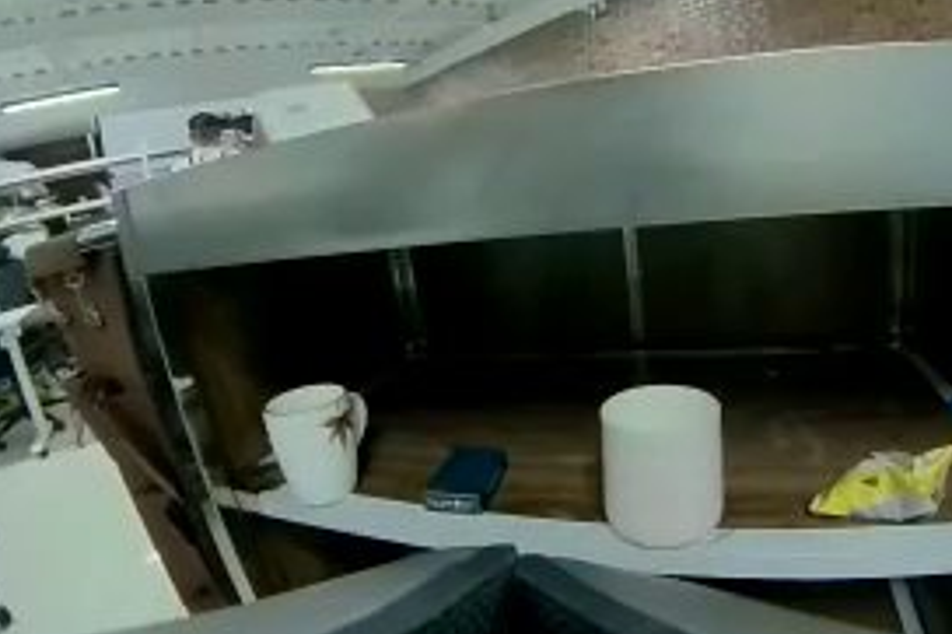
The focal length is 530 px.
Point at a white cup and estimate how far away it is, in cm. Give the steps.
Position in the image: (663, 467)
Edges: (603, 467), (722, 467)
Apparent size = 722 - 603 = 119 px
Real size ≈ 8.1 cm
Depth = focal length * real size / apparent size = 530 * 8.1 / 119 = 36.1 cm
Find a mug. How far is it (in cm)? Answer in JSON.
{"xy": [320, 436], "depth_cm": 44.6}
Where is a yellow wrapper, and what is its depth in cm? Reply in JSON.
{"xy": [894, 488], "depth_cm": 30.7}
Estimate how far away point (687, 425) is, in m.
0.332
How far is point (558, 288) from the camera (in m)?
0.762
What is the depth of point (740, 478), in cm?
41.0
